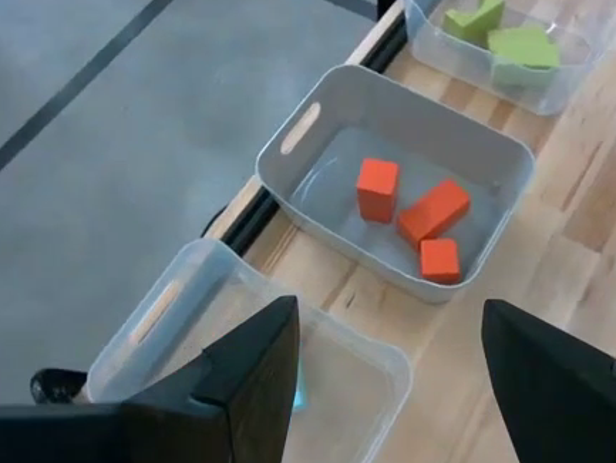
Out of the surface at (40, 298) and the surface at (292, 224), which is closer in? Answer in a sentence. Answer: In this photo, of the surface at (40, 298) and the surface at (292, 224), the one closer to the camera is the surface at (292, 224).
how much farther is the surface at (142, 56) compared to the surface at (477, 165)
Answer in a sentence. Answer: In this image, the surface at (142, 56) is behind the surface at (477, 165) by roughly 1.38 m.
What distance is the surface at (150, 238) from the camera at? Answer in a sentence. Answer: The camera sees the surface at (150, 238) at a depth of 1.47 m.
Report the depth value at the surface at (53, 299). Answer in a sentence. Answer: In camera coordinates, the surface at (53, 299) has a depth of 1.44 m.
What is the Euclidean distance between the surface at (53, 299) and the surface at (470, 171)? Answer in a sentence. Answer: From the surface at (53, 299) to the surface at (470, 171) it is 1.39 m.
